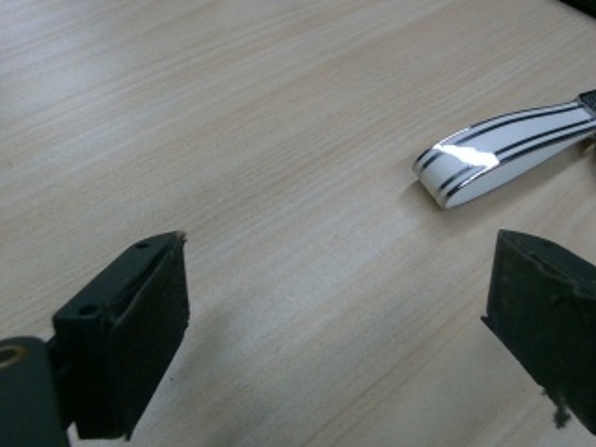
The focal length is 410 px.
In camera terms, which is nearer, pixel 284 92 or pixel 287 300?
pixel 287 300

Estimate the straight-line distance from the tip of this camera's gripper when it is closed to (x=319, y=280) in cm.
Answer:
2.8

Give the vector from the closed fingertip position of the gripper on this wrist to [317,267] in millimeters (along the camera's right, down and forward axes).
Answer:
(-5, 8, 27)

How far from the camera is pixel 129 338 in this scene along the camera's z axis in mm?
75

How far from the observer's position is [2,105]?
26.2 cm

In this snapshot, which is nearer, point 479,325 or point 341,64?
point 479,325

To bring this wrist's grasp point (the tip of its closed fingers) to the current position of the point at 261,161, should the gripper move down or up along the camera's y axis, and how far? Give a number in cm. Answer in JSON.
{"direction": "up", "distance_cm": 3.4}

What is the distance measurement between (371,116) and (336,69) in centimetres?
3.6

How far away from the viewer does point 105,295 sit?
0.244 feet

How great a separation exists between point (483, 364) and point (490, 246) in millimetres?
37

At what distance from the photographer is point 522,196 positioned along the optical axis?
131 mm

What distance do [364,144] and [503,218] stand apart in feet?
0.196

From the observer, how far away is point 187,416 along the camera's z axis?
0.128m

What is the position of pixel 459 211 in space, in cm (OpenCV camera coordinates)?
(5.4, -0.4, 13.5)

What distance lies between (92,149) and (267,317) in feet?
0.459

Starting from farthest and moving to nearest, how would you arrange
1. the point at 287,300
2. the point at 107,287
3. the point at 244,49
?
the point at 244,49, the point at 287,300, the point at 107,287

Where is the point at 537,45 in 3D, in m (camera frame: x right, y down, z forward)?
(0.097, -0.072, 0.160)

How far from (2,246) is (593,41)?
27.1cm

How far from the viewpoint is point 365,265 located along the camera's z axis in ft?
0.445

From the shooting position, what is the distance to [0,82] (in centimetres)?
27.8

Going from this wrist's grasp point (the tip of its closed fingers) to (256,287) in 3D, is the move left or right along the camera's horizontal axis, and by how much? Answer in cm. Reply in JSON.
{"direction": "left", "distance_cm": 2.7}

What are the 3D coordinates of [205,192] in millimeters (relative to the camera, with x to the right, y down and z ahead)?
(-39, -13, 173)

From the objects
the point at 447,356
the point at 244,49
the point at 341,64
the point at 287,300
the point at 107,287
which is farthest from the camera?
the point at 244,49

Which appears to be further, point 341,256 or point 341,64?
point 341,64

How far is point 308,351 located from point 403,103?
0.346 ft

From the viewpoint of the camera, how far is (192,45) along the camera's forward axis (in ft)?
0.760

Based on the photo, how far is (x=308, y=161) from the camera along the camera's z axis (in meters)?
0.165
